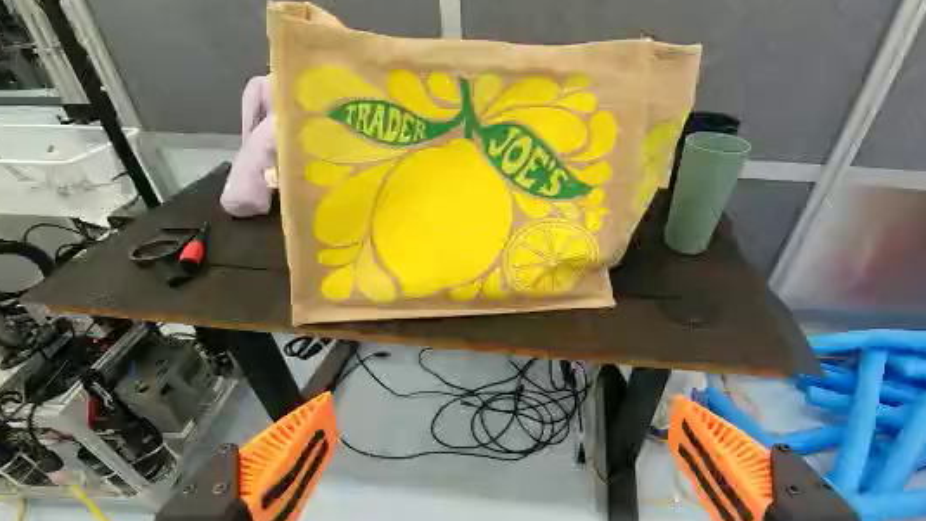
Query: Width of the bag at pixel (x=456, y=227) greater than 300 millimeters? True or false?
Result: True.
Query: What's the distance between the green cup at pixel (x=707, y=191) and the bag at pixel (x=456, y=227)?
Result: 0.395 meters.
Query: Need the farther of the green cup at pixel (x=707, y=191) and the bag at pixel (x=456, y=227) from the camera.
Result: The green cup.
